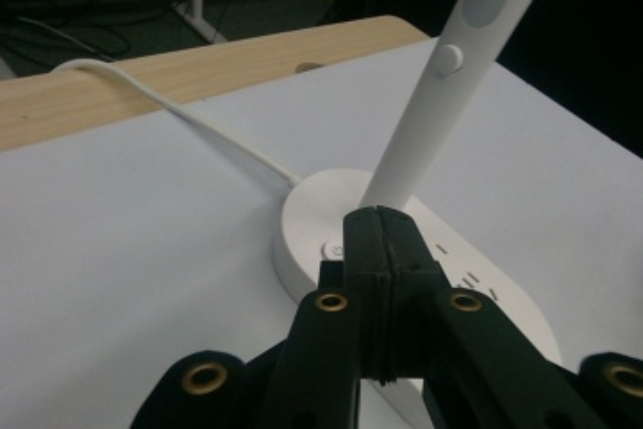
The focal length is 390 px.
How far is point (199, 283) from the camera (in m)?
0.208
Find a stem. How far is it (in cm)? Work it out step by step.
Pixel: (434, 108)
Edge pixels: (417, 84), (461, 111)
Apparent size = sqrt((461 - 417)^2 + (111 - 84)^2) = 52 px
Actual size ≈ 2.0 cm
Depth = focal length * actual size / apparent size = 390 * 2.0 / 52 = 15.0 cm
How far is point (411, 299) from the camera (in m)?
0.078
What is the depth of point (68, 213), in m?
0.212
